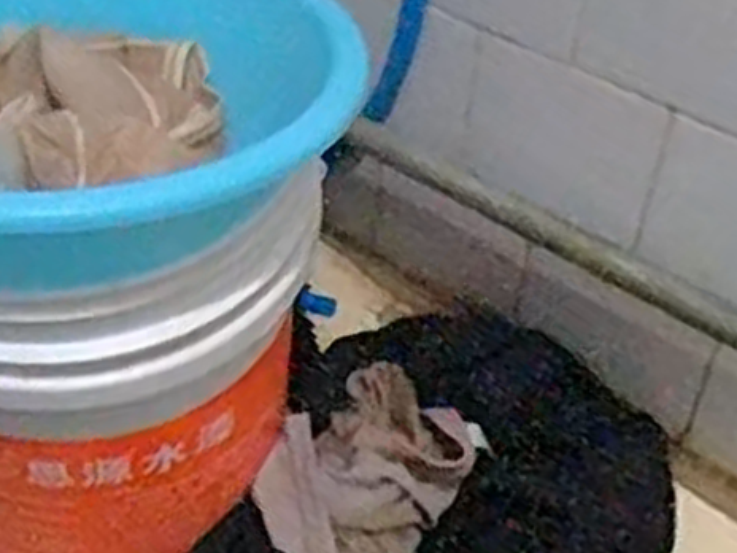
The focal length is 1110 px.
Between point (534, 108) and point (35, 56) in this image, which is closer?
point (35, 56)

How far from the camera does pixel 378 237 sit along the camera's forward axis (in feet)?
3.233

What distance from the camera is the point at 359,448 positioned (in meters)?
0.788

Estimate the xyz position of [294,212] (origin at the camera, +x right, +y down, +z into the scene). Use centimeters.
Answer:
(-4.0, -3.4, 60.1)

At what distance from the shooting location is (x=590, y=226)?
0.864 m

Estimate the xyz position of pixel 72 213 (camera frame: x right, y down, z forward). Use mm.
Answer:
(-130, -27, 478)

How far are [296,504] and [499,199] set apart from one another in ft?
0.974

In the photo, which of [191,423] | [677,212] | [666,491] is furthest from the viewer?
[666,491]

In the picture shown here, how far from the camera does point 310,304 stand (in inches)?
40.03

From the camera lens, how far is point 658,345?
0.897 meters

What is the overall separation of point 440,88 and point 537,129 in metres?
0.078

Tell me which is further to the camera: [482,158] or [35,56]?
[482,158]

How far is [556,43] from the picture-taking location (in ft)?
2.633

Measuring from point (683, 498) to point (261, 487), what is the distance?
335 mm

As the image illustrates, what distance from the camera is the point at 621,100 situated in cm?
80.2

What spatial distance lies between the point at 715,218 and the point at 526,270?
16.9 cm

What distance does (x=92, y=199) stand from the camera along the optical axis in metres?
0.477

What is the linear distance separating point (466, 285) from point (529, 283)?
5.3 cm

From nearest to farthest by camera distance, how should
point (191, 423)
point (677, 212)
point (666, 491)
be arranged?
point (191, 423) < point (677, 212) < point (666, 491)

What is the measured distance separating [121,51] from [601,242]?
37.8cm

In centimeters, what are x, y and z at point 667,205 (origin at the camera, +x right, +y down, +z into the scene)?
(19.6, -5.0, 81.7)

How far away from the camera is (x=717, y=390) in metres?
0.879
